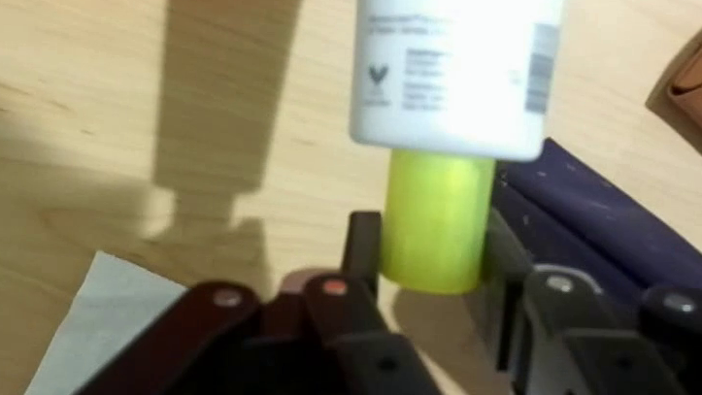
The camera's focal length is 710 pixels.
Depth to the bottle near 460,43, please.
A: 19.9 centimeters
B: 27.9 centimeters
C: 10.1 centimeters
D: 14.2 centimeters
D: 14.2 centimeters
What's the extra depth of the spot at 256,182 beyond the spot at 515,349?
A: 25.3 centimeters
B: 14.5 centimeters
B: 14.5 centimeters
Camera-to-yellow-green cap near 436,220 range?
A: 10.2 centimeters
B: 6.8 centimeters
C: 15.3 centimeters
C: 15.3 centimeters
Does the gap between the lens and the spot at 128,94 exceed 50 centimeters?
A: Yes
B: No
B: No
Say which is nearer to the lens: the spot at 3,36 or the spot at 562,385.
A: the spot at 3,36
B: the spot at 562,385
B: the spot at 562,385
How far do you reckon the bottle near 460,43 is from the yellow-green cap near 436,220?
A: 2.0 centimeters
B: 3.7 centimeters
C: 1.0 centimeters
B: 3.7 centimeters
